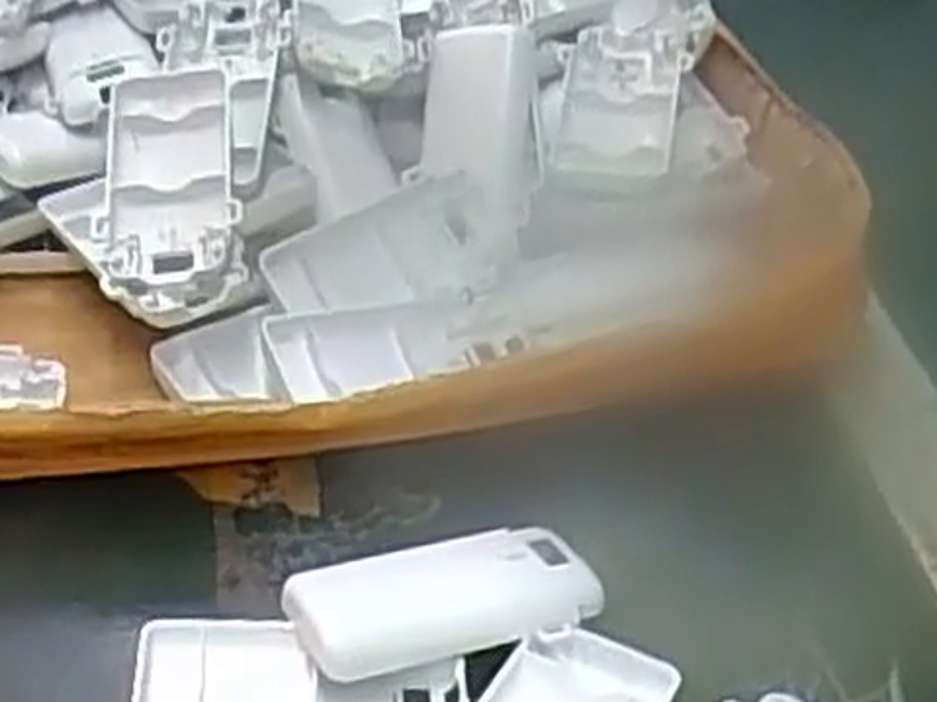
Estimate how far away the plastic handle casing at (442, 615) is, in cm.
44.4
